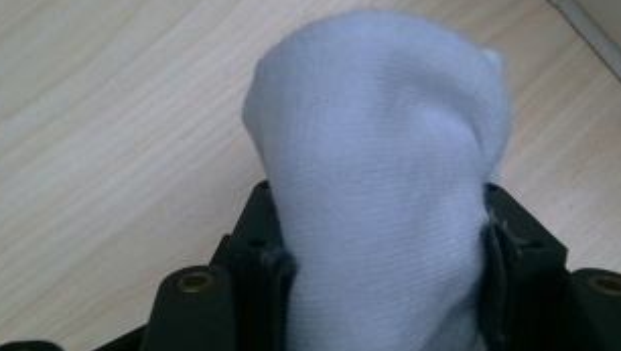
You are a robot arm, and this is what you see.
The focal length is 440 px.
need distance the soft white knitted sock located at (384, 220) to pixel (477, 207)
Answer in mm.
21
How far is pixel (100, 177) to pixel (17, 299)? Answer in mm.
66
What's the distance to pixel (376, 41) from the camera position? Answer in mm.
83
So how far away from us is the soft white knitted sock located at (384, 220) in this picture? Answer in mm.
79
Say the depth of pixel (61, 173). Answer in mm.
212
